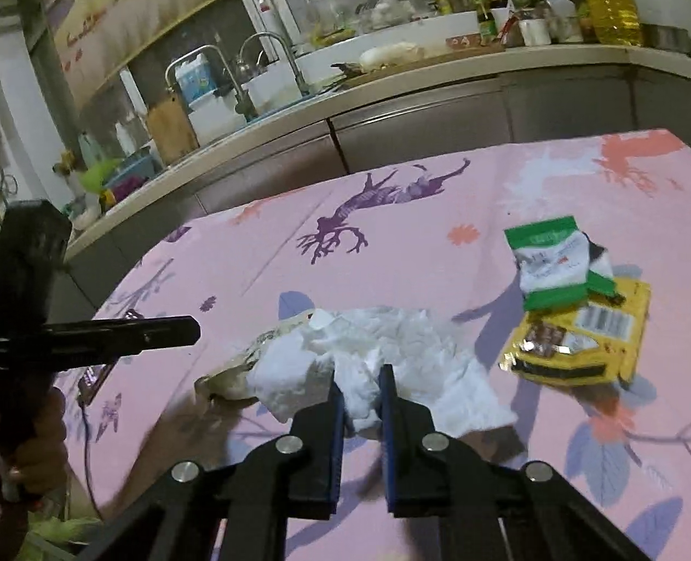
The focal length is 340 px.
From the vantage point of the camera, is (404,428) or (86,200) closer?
(404,428)

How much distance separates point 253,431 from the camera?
217 millimetres

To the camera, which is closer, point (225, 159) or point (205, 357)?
point (205, 357)

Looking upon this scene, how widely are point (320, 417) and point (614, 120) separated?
0.908 m

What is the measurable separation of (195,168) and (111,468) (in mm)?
689

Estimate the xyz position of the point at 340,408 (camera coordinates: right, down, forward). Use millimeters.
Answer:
(-2, 39, 96)

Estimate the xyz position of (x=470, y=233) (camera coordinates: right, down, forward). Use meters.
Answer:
(0.113, -0.044, 0.287)

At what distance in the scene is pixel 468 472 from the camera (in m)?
0.061

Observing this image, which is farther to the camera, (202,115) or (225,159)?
(202,115)

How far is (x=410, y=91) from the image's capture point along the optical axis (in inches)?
23.74

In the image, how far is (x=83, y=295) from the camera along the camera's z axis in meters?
1.006

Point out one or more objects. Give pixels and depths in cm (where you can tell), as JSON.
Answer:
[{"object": "pink counter", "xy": [687, 230]}, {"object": "white tissue", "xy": [403, 351]}, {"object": "yellow barcoded wrapper", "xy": [583, 340], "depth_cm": 15.9}, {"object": "green-and-white packet", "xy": [556, 263], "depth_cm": 19.0}]

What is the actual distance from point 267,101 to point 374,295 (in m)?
1.083

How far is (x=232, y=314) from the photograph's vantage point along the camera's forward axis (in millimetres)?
342

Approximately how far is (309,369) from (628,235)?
0.266 metres

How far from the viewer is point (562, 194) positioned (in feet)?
0.909

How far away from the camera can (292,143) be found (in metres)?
0.690

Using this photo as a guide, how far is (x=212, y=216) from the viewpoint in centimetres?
72.3
